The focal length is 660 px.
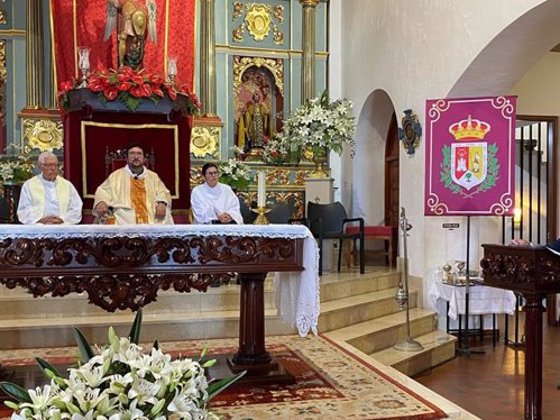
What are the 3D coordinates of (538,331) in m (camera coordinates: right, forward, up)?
(1.50, 3.75, -0.71)

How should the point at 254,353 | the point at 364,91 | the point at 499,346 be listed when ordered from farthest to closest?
the point at 364,91 → the point at 499,346 → the point at 254,353

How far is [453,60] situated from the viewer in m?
6.98

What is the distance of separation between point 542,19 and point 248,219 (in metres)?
4.68

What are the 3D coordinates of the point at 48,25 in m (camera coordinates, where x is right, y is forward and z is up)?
(-3.34, 9.85, 2.67)

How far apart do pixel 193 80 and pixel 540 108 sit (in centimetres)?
485

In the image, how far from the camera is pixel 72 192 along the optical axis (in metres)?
6.22

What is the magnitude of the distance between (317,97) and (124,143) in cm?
364

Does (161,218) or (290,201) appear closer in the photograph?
(161,218)

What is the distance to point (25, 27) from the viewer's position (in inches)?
386

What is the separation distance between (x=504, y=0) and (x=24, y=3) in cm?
696

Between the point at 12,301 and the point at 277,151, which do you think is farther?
the point at 277,151

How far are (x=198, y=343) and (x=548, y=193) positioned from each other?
18.5ft

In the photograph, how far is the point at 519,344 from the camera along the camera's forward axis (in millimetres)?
7021

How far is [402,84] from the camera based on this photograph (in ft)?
27.3

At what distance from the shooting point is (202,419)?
151 cm

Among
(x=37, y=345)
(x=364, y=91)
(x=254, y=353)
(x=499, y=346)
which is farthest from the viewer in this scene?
(x=364, y=91)

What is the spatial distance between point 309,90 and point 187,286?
22.4 feet

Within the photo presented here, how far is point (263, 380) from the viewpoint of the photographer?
435cm

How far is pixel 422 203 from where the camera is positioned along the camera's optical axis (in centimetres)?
763

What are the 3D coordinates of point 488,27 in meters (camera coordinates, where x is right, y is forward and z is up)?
(2.01, 6.33, 1.76)

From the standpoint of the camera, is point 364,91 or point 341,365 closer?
point 341,365

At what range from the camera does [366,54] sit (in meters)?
9.70
